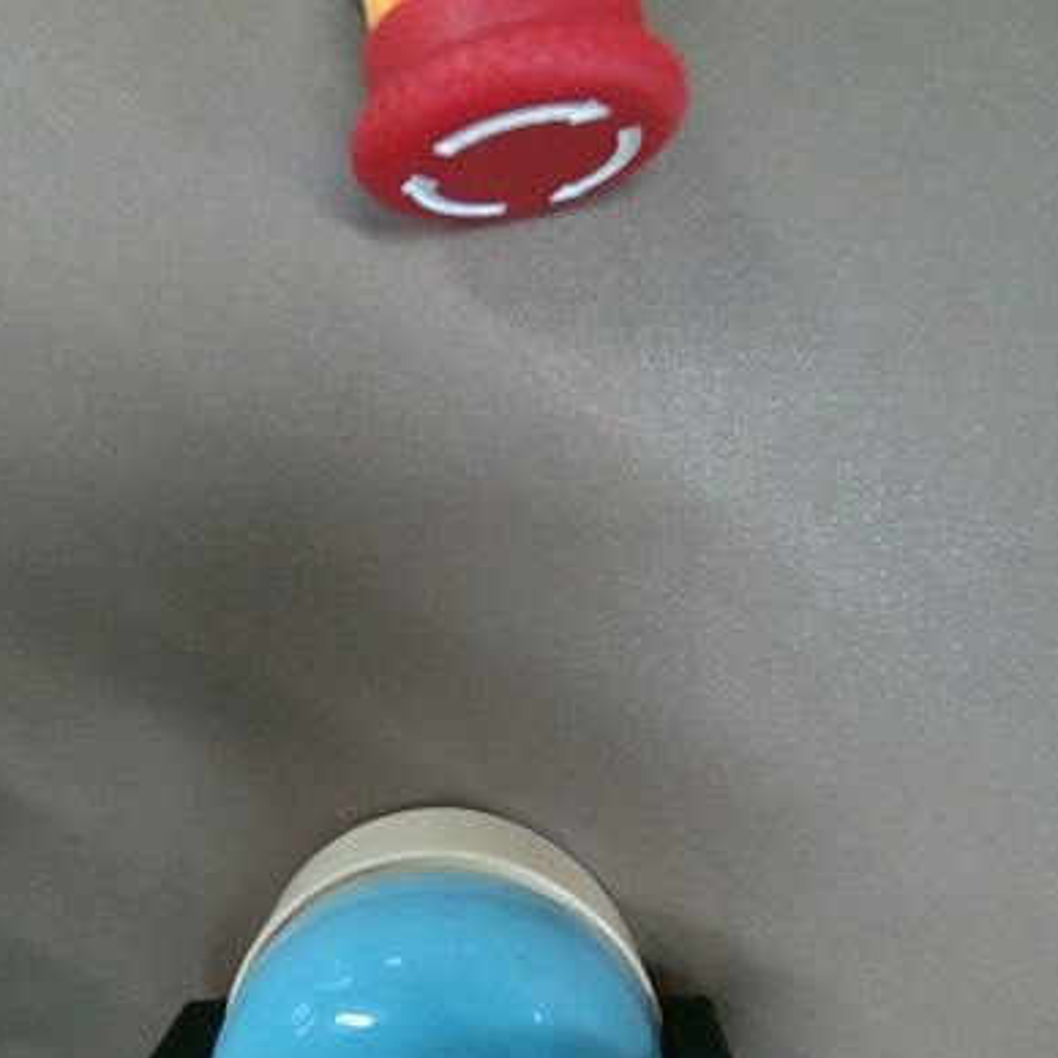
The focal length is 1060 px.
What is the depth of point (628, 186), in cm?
13.8
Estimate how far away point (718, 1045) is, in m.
0.138
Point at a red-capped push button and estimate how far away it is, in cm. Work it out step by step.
Pixel: (514, 107)
Edges: (364, 110), (683, 110)
Apparent size = 683 - 364 = 319 px
Real size ≈ 3.5 cm
Distance from the camera = focal length × real size / apparent size = 1060 × 3.5 / 319 = 11.6 cm
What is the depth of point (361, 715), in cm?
14.7
